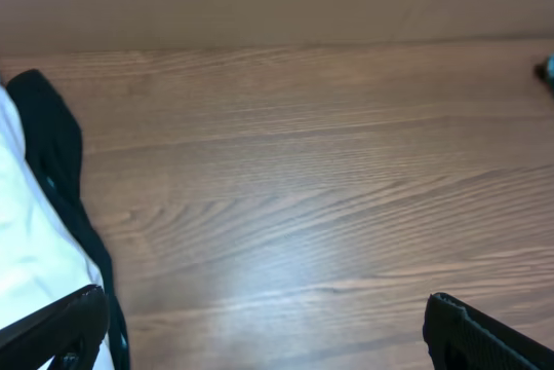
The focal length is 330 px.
Question: 30 centimetres forward along the gripper axis — would that still leave it short of the cloth at <15, 263>?
a. Yes b. No
Answer: b

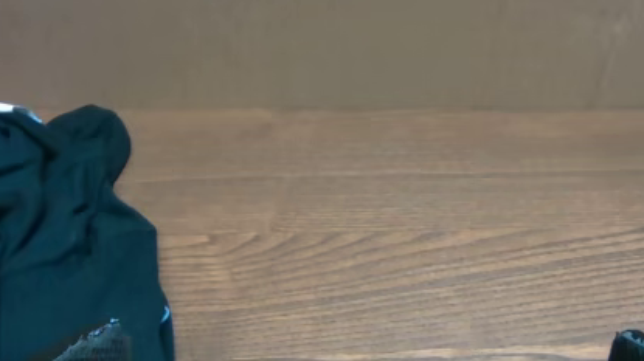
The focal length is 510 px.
Question: 10 centimetres forward along the gripper axis — would that still leave it short of the cloth at <17, 251>?
a. Yes b. No
Answer: a

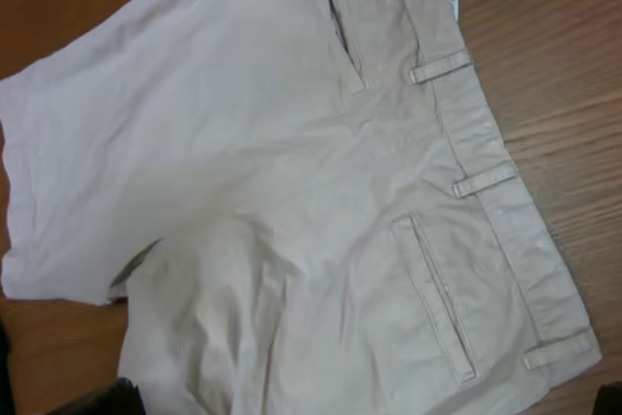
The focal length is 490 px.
Question: 54 centimetres forward along the gripper axis — would that still leave it short of the cloth at <268, 185>?
a. No b. Yes
Answer: a

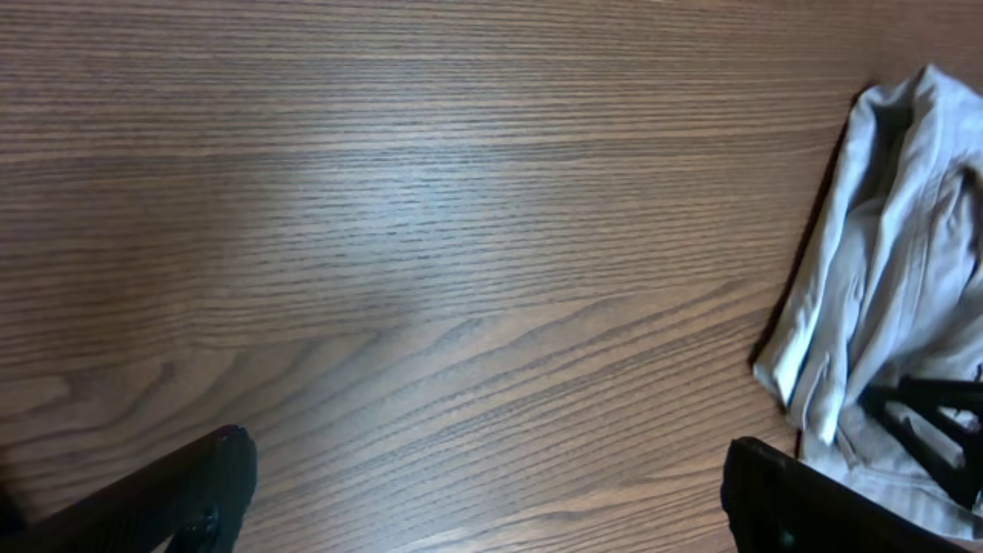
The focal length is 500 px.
Question: 10 centimetres forward along the gripper axis — would that still leave it short of the cloth at <882, 312>?
a. Yes b. No
Answer: a

